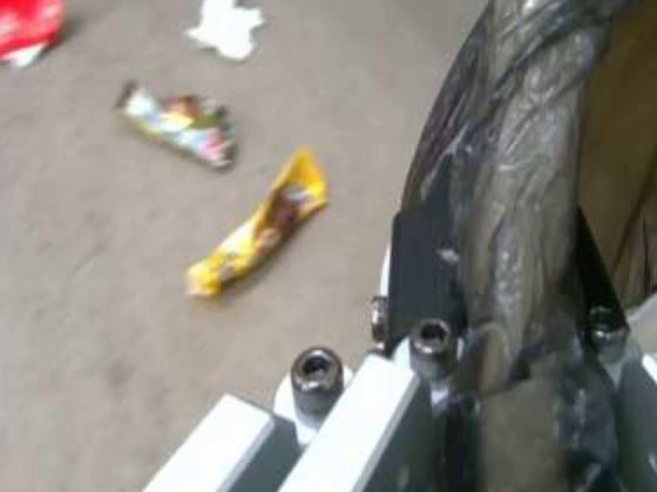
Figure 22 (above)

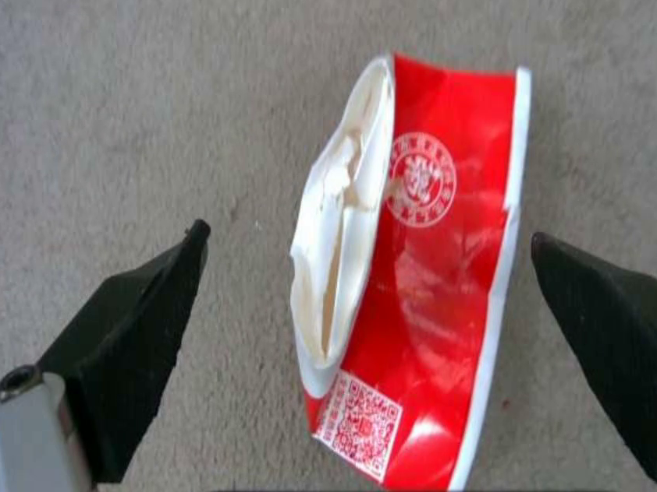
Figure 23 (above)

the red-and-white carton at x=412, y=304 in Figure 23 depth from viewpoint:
15.5 cm
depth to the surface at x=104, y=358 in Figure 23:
7.7 cm
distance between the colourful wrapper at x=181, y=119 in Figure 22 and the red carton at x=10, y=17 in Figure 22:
39.2 cm
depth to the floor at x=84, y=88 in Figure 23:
23.8 cm
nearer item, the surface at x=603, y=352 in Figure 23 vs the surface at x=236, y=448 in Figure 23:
the surface at x=603, y=352 in Figure 23
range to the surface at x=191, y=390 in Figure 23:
19.1 cm
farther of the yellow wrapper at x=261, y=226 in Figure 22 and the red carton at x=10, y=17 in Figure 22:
the red carton
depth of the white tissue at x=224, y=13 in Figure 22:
100.3 cm
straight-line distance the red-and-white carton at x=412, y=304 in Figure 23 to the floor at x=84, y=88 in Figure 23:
22.0 cm
